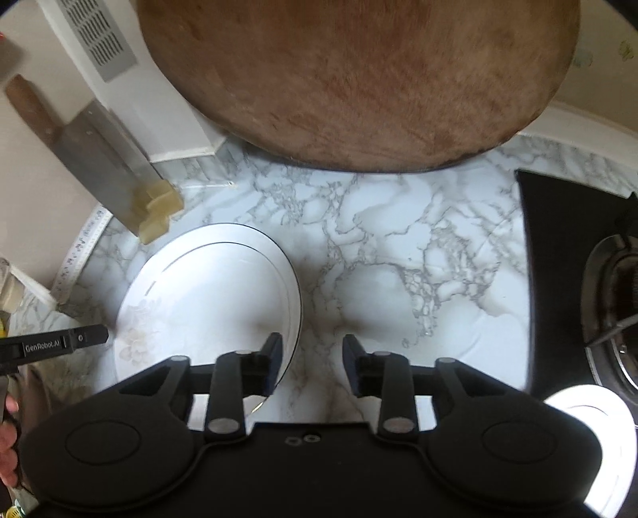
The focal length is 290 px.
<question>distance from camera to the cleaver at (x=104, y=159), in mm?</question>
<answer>297 millimetres</answer>
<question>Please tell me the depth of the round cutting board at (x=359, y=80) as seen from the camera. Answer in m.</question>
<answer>0.214 metres</answer>
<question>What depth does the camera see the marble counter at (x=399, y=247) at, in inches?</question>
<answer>10.4 inches</answer>
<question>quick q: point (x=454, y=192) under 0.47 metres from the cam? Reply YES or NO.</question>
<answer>YES</answer>
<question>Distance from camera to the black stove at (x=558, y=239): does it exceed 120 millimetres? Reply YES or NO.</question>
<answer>YES</answer>
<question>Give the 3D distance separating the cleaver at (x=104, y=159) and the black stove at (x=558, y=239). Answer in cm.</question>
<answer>53.2 centimetres</answer>
